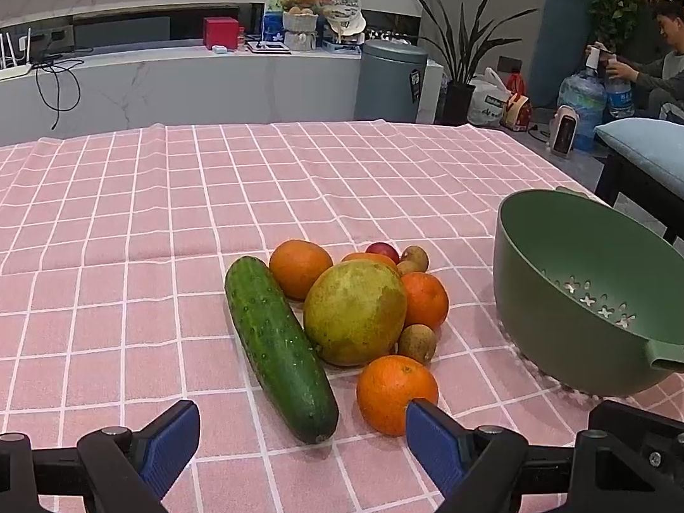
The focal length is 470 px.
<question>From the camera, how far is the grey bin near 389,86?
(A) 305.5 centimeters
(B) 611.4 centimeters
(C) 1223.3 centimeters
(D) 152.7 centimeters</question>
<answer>(D) 152.7 centimeters</answer>
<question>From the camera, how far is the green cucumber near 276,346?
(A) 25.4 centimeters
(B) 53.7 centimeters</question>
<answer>(A) 25.4 centimeters</answer>
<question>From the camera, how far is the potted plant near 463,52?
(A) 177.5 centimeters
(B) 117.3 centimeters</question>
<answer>(A) 177.5 centimeters</answer>
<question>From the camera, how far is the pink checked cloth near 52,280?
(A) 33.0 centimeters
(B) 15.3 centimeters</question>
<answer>(A) 33.0 centimeters</answer>
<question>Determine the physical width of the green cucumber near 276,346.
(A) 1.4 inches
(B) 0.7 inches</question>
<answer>(A) 1.4 inches</answer>
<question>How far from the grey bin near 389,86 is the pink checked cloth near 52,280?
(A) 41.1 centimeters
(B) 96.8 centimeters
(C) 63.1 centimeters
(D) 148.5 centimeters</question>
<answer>(D) 148.5 centimeters</answer>
